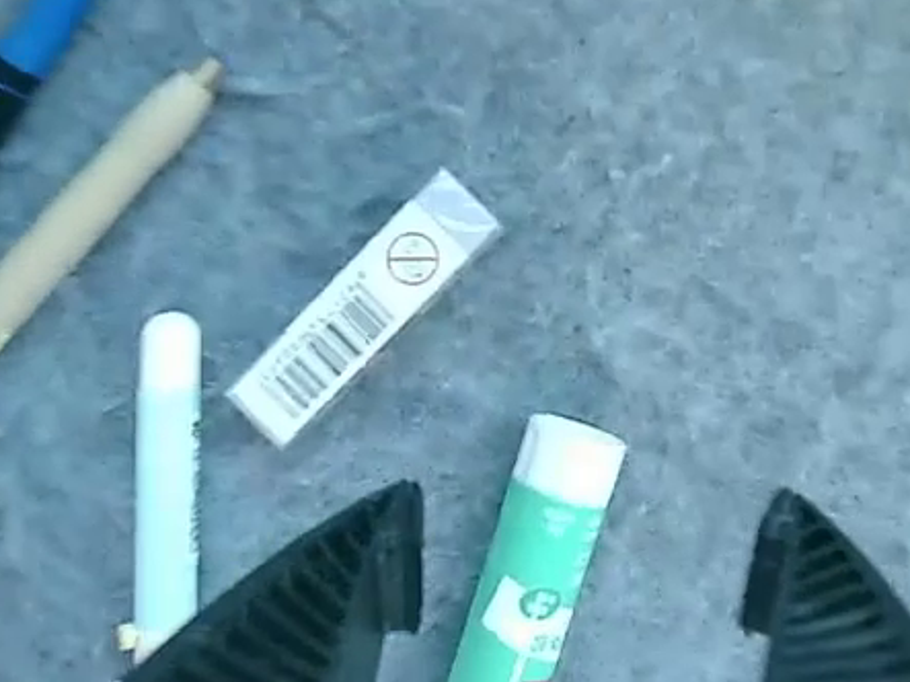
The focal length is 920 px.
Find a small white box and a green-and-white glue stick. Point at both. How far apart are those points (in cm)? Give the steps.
Small white box: pixel (362, 311), depth: about 17.5 cm
Green-and-white glue stick: pixel (518, 635), depth: about 17.5 cm
Gap in the image plane: about 6.8 cm
Depth gap = 17.5 - 17.5 = 0.0 cm
Total distance = sqrt(gap in the image plane^2 + depth gap^2) = sqrt(6.8^2 + 0.0^2) = 6.8 cm
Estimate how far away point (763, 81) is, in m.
0.187
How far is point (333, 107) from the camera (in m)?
0.189
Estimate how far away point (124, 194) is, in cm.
18.4
